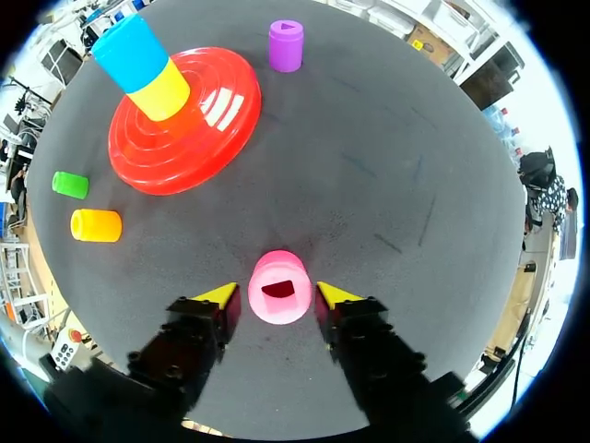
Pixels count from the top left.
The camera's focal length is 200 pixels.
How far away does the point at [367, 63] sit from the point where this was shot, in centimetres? The camera is separated from the point at [367, 63] by 17.1 centimeters.
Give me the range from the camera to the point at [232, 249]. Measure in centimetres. The z-distance from the camera to the point at [232, 249] is 15.2 centimeters.
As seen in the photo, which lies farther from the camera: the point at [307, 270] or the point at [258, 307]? Measured from the camera, the farther of the point at [307, 270] and the point at [258, 307] is the point at [307, 270].
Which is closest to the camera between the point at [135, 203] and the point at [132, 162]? Between the point at [135, 203] and the point at [132, 162], the one that comes first in depth is the point at [132, 162].
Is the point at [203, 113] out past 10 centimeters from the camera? yes
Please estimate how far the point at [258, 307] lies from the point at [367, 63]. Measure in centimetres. Measured point to point, the point at [258, 307] and the point at [367, 63] are 27.7 centimeters apart.
